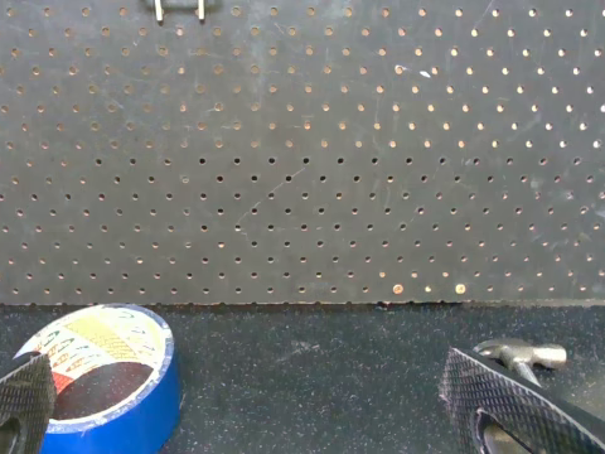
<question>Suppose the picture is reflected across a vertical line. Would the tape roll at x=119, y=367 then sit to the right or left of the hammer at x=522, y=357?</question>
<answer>right</answer>
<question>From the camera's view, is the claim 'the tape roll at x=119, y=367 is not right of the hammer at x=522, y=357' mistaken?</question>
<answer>no</answer>
